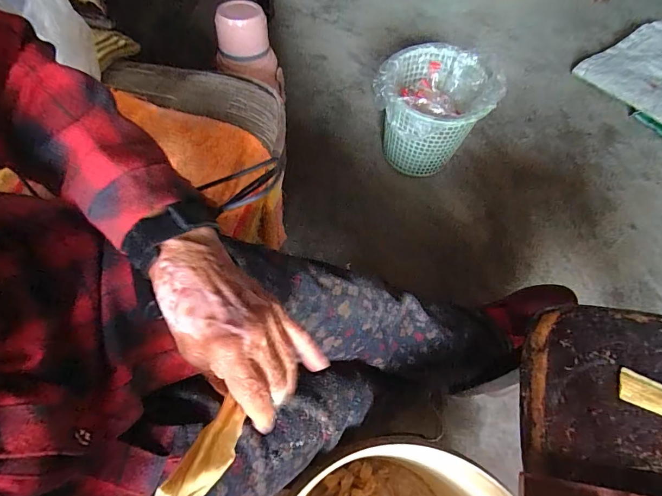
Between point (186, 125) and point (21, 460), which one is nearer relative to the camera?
point (21, 460)

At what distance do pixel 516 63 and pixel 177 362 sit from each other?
137.1 cm

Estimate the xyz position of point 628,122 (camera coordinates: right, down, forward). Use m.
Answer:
(0.891, -0.378, 1.169)

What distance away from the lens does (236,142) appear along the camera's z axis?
0.51m

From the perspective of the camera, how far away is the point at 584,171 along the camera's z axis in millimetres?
1080

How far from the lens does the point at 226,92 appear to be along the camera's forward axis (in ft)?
1.78

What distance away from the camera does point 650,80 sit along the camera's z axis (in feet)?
4.03

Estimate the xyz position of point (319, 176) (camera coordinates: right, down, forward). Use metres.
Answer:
(-0.031, -0.183, 0.981)

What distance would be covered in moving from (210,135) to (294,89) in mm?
760

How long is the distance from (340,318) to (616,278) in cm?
86.5

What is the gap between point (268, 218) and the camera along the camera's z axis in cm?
56.4

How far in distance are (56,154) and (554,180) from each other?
1.13m

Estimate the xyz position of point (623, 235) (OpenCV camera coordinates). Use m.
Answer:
(0.736, -0.031, 0.981)

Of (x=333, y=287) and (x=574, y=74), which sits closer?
(x=333, y=287)

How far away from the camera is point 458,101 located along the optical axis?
93.0 centimetres

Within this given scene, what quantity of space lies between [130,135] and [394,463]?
67.1 cm

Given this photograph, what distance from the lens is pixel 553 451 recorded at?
34.2cm

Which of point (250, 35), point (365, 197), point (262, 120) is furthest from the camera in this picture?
point (365, 197)

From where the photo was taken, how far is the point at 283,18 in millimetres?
1315

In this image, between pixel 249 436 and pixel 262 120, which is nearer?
pixel 249 436

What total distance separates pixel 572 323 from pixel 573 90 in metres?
1.14

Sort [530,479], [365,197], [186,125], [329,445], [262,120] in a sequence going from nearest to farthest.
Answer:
[530,479]
[329,445]
[186,125]
[262,120]
[365,197]

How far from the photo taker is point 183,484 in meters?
0.20
